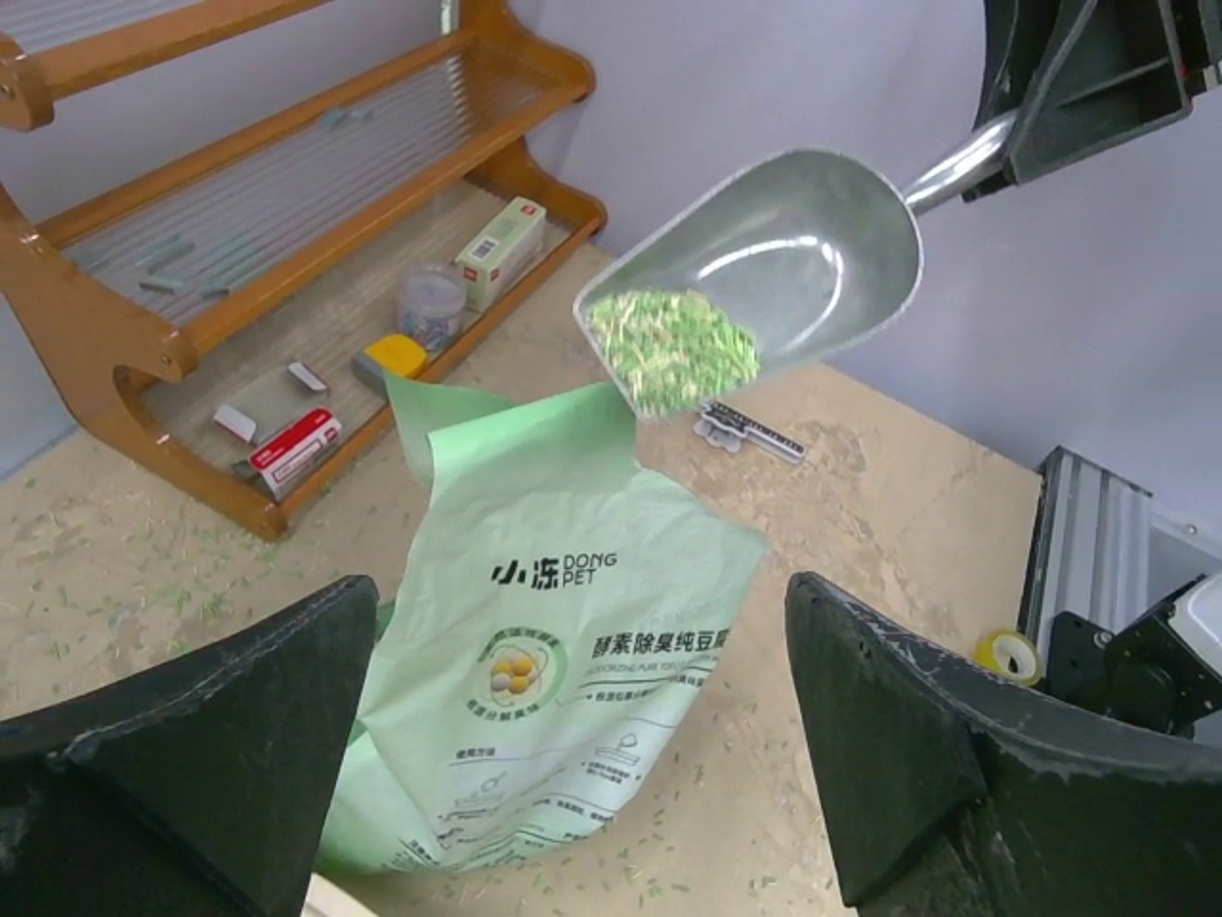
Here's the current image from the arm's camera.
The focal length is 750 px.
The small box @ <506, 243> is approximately 5.3 centimetres in width.
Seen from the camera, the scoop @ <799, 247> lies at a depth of 31.2 centimetres.
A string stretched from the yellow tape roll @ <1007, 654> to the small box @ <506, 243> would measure 55.0 centimetres.
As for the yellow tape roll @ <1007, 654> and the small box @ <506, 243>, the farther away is the small box.
